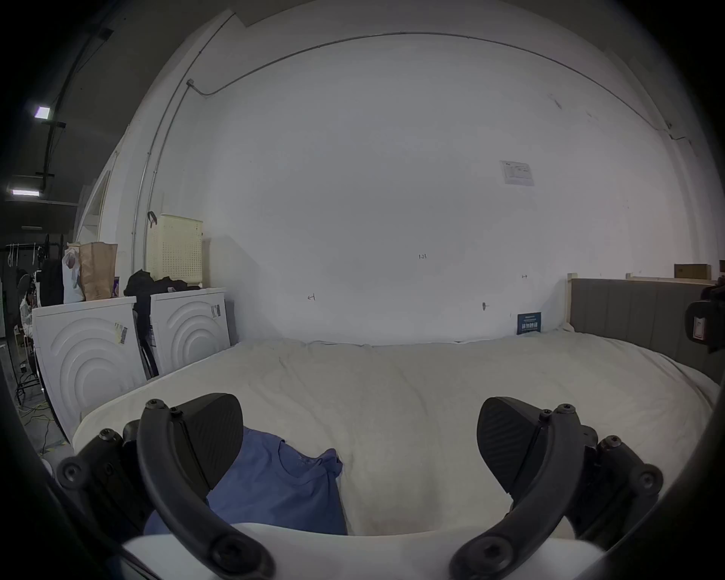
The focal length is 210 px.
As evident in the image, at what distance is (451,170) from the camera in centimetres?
103.8

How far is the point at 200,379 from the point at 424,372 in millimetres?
825

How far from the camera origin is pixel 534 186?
941mm

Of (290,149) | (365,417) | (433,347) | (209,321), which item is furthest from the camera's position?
(290,149)

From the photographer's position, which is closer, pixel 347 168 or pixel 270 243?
pixel 347 168

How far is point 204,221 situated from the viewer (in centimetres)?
137.5

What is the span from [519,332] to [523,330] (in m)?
0.034

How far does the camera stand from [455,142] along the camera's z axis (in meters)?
1.015

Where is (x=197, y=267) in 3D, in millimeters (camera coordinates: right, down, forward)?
(-1144, -164, 1203)

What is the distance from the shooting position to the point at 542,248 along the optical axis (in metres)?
0.965

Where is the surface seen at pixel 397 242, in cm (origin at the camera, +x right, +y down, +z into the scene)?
(18.5, -25.7, 112.1)

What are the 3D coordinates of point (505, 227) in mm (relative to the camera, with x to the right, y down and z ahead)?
(800, -357, 1005)

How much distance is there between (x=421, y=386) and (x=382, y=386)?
123mm

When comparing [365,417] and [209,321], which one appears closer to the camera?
[365,417]

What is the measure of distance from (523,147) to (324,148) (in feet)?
4.286

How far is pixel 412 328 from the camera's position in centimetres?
112.6

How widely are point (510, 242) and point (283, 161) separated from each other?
1499 mm

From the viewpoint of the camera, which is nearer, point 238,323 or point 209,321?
point 209,321

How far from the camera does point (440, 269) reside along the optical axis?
3.567 ft

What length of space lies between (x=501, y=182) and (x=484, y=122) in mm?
464

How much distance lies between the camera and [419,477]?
0.273 meters

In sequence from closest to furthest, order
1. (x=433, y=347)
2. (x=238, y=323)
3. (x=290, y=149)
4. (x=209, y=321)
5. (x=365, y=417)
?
(x=365, y=417)
(x=433, y=347)
(x=209, y=321)
(x=290, y=149)
(x=238, y=323)

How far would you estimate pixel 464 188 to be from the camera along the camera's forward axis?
1.033 meters
